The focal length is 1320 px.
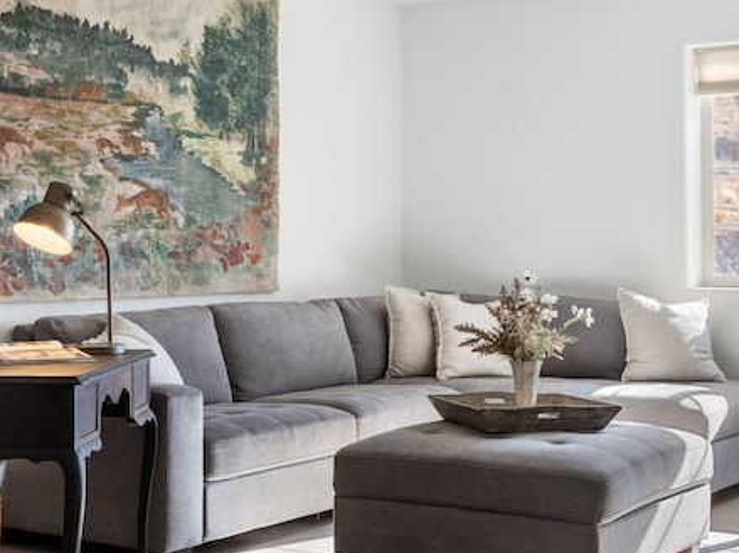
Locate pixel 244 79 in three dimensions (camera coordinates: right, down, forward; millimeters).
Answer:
(-602, -951, 6386)

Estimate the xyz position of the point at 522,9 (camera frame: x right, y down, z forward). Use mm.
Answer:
(831, -1452, 7197)

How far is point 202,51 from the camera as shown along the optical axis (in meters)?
6.13

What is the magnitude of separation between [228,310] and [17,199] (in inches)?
43.3

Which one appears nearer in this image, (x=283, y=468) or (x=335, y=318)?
(x=283, y=468)

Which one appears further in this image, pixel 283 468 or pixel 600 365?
pixel 600 365

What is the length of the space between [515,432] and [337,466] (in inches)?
24.3

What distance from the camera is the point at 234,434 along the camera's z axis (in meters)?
4.81

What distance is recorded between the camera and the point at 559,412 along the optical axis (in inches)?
178

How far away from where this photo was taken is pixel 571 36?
278 inches

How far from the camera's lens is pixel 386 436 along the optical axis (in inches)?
178

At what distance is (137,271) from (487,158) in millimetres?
2394

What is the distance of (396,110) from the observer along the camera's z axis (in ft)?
25.0

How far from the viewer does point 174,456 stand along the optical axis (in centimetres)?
454

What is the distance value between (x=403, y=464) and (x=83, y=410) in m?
1.21

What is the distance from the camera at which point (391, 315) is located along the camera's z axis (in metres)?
6.66

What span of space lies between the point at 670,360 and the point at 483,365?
2.91 ft

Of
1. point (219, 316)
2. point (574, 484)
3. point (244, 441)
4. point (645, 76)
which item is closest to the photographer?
point (574, 484)

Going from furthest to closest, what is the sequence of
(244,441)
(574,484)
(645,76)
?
(645,76) > (244,441) > (574,484)

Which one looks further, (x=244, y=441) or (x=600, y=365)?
(x=600, y=365)

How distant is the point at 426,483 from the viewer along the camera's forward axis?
14.0ft

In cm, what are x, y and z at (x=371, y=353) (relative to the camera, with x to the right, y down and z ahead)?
(1, 39, 659)

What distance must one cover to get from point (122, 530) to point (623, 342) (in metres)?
2.86
